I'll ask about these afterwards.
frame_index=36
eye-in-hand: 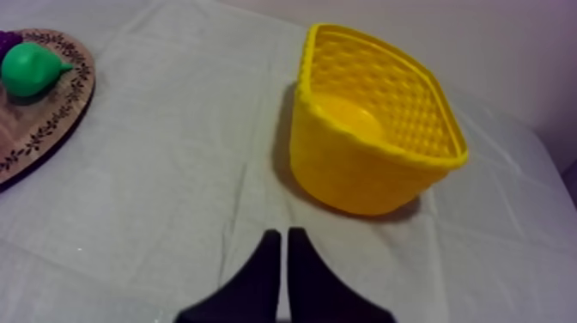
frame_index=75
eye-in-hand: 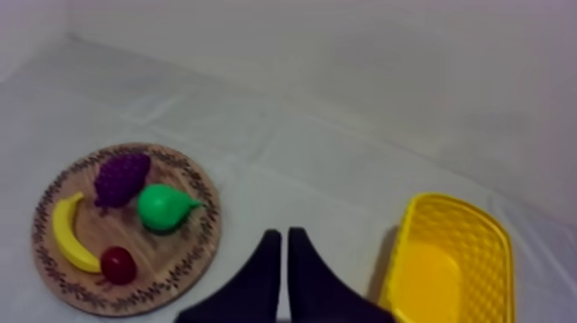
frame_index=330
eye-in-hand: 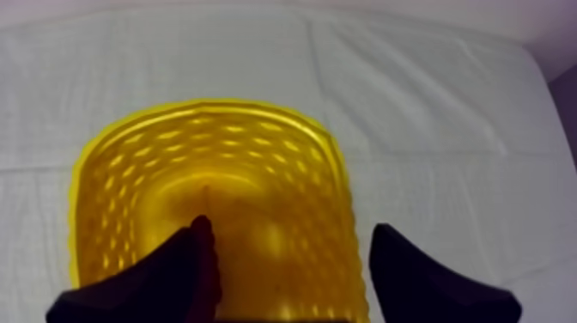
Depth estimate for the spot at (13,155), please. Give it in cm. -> about 26.1 cm
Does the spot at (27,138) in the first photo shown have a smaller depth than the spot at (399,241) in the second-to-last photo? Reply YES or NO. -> YES
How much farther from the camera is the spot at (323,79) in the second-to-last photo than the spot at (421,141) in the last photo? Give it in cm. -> 25.9 cm
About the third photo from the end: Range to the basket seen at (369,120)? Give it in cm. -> about 45.9 cm
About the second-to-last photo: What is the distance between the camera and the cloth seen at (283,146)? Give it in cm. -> about 60.9 cm
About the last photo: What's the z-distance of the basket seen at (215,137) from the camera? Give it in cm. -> about 24.6 cm
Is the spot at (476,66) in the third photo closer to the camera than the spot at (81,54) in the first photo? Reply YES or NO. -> NO
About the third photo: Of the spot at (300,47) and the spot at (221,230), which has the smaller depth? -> the spot at (221,230)
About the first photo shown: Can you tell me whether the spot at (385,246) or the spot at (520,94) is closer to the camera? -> the spot at (385,246)
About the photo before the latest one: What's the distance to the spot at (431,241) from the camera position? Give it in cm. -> about 47.4 cm
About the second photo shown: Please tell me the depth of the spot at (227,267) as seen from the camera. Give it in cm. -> about 41.9 cm
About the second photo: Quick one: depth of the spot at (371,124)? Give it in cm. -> about 64.2 cm
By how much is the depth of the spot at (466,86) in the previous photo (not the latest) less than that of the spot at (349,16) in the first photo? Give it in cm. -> 7.7 cm
